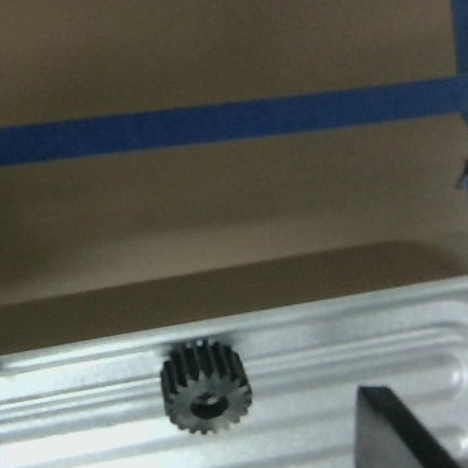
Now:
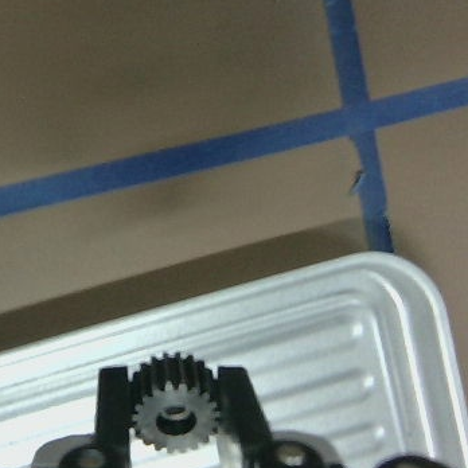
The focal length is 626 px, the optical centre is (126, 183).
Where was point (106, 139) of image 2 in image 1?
[153, 83]
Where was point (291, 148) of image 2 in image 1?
[386, 121]
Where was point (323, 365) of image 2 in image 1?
hidden
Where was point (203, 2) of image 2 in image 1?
out of view
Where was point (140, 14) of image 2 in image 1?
out of view
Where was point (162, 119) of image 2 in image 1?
[226, 65]
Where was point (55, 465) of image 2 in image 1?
on the gripper
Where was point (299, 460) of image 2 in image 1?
on the gripper
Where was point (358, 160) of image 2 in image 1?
out of view
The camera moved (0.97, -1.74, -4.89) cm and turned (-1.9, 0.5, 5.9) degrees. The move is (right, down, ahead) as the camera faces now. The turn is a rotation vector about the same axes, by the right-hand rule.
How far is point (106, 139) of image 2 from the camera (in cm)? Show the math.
Same point in image 1: (153, 83)
Lens distortion: small
Corrected for the turn = (153, 83) rotated by (1.9, -0.5, -5.9) degrees = (136, 60)
Shift in y = 60 − 139 = -79 px
Pixels from centre = 60 − 183 = -123 px
Depth = (focal length × move down − pixels from centre × move ahead) / shift = (626 × (-1.74) − (-123) × (-4.89)) / (-79) = (-1089.24 − 601.47) / (-79) = -1690.71 / (-79) = 21.4 cm
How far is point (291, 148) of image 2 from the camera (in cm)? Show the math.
Same point in image 1: (386, 121)
Lens distortion: small
Corrected for the turn = (386, 121) rotated by (1.9, -0.5, -5.9) degrees = (372, 74)
Shift in x = 372 − 291 = 81 px
Pixels from centre = 372 − 126 = 246 px
Depth = (focal length × move right − pixels from centre × move ahead) / shift = (626 × 0.97 − 246 × (-4.89)) / 81 = (607.22 − (-1202.94)) / 81 = 1810.16 / 81 = 22.3 cm
